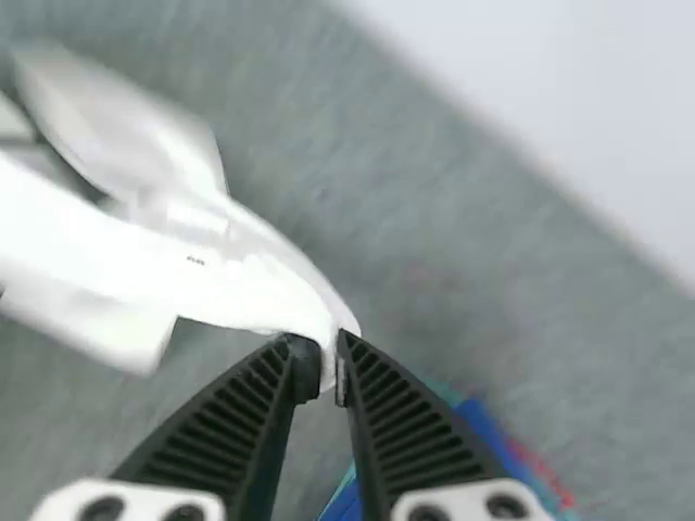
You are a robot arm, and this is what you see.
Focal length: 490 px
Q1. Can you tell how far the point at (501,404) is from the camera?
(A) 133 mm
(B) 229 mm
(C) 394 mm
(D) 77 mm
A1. C

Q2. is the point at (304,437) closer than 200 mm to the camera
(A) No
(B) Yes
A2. A

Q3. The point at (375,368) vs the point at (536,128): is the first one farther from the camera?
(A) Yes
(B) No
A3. B

